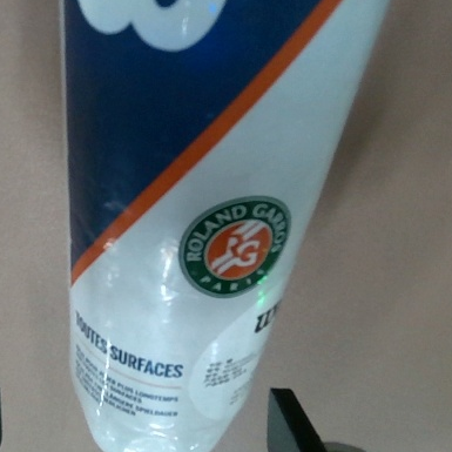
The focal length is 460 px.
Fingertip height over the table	0.06 m
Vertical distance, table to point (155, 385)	0.07 m
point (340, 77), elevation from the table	0.06 m
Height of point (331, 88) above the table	0.06 m
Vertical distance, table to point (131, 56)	0.07 m
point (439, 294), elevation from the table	0.00 m
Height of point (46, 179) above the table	0.00 m
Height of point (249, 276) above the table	0.07 m
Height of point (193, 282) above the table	0.07 m
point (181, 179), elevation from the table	0.07 m
